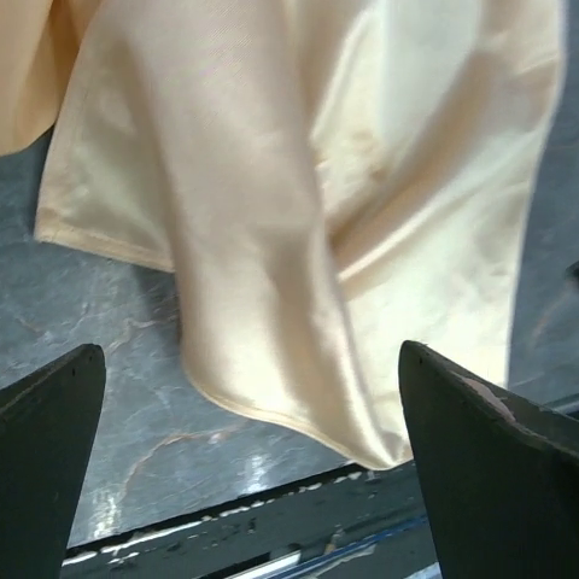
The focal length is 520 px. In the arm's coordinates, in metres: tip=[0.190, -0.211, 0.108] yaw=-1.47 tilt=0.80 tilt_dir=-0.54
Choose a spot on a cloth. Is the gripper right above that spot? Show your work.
Cloth: pixel (298, 139)
Where the gripper would land: (135, 285)
Offset right in the image ≈ 0.041 m
Offset up in the image ≈ 0.061 m
Image right, in the arm's axes = (cos(yaw), sin(yaw)) = (cos(-1.47), sin(-1.47)) = (0.101, -0.995)
Image up, in the arm's axes = (-sin(yaw), cos(yaw)) = (0.995, 0.101)
Move = offset right · image right + offset up · image up = 0.041 · (0.101, -0.995) + 0.061 · (0.995, 0.101) = (0.065, -0.035) m
New position = tip + move = (0.190, -0.211) + (0.065, -0.035) = (0.255, -0.246) m
Length of the move = √(0.065² + (-0.035)²) = 0.074 m
Lined up (within 0.02 m)? 0.074 ≥ 0.02, so no
